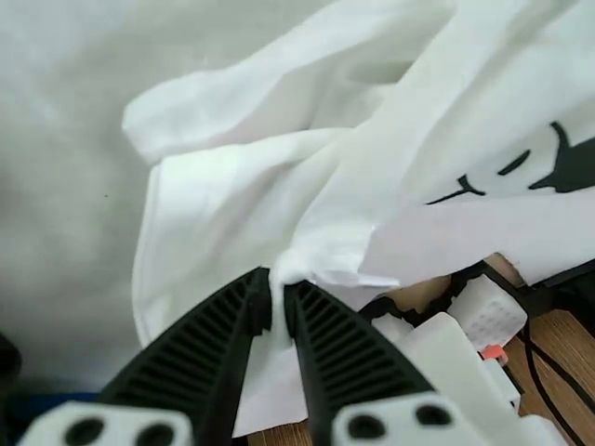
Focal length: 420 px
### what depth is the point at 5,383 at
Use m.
Around 0.142 meters

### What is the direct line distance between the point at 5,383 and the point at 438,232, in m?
Around 0.176 meters

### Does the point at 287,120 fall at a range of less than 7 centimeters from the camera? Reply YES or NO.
NO

